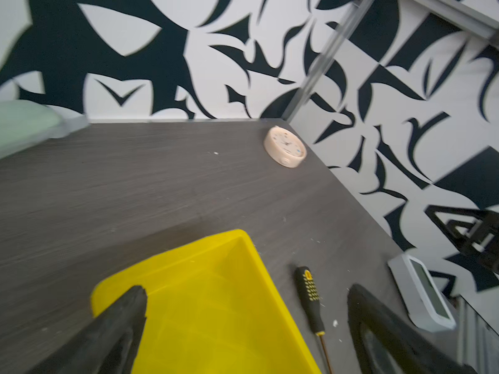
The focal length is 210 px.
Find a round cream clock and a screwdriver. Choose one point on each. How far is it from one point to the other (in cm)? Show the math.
Round cream clock: pixel (285, 148), depth ≈ 60.7 cm
Screwdriver: pixel (304, 279), depth ≈ 35.5 cm
Difference in the image plane ≈ 24.6 cm
Depth difference = 60.7 − 35.5 = 25.2 cm
Straight-line distance = √(difference in the image plane² + depth difference²) = √(24.6² + 25.2²) = 35.2 cm
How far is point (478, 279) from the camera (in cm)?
53.4
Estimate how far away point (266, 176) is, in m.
0.560
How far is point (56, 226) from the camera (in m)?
0.271
